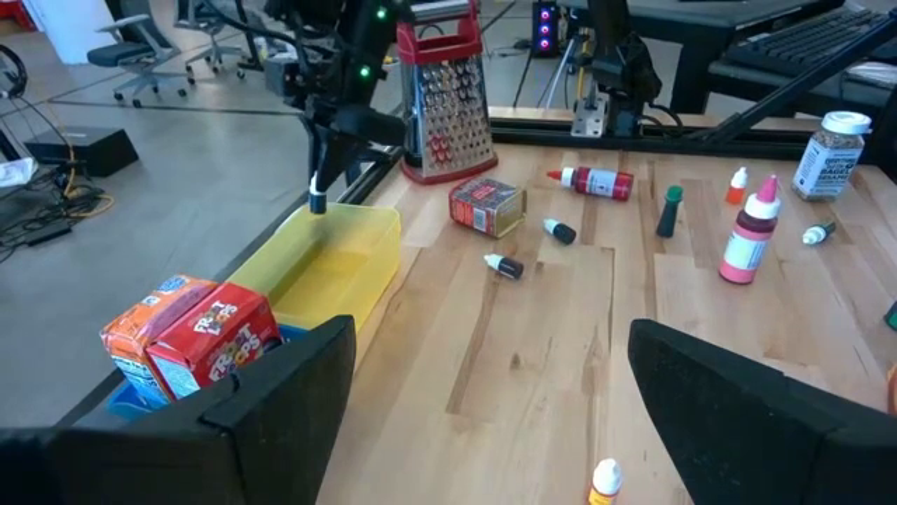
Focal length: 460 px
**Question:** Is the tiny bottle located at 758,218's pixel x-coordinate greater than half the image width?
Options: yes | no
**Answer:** yes

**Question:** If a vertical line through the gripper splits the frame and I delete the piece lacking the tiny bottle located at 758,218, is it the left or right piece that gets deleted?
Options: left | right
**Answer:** left

